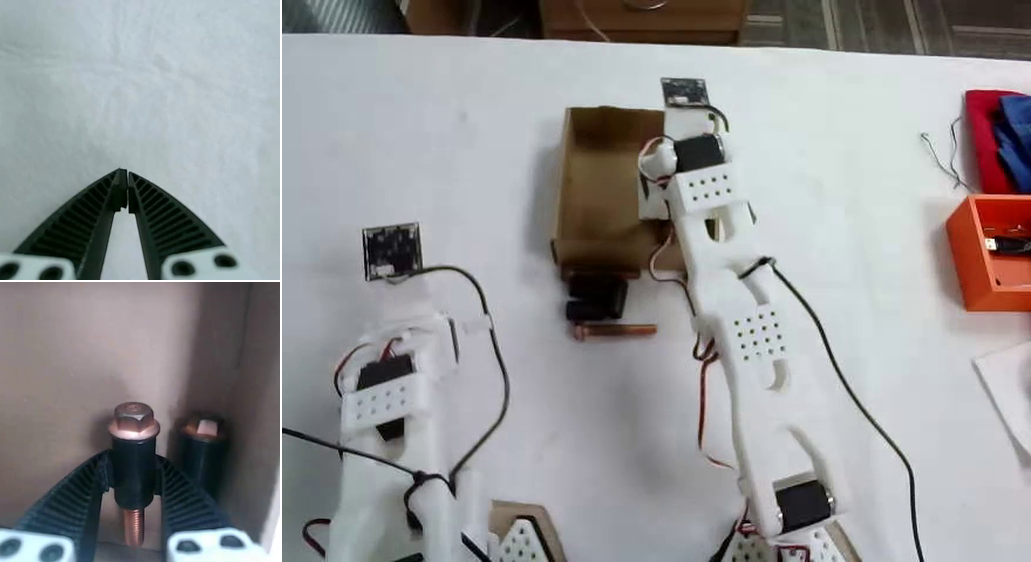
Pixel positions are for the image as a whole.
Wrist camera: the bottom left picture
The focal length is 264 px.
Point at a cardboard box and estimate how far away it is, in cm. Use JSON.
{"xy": [38, 369], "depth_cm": 13.2}
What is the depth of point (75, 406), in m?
0.134
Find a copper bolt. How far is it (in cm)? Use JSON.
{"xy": [134, 422], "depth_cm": 10.8}
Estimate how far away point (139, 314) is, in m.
0.123
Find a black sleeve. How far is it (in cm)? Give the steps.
Location: (134, 478)
Endpoints: (113, 474), (154, 473)
Size in the image = sqrt((154 - 113)^2 + (474 - 473)^2) = 41 px
Physical size: about 2.0 cm
Distance from the camera = focal length * physical size / size in the image = 264 * 2.0 / 41 = 12.9 cm
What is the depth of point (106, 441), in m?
0.137
